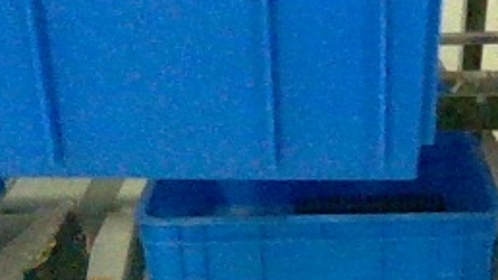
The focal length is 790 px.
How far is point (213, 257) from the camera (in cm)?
88.2
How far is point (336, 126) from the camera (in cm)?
46.9
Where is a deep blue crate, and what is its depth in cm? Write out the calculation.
Position in the image: (253, 259)
Edge pixels: (146, 248), (497, 231)
Size in pixels = sqrt((497 - 146)**2 + (248 - 231)**2) = 351 px
Physical size ~ 39.1 cm
Depth = focal length * physical size / size in pixels = 790 * 39.1 / 351 = 88.0 cm
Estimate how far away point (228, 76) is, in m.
0.456
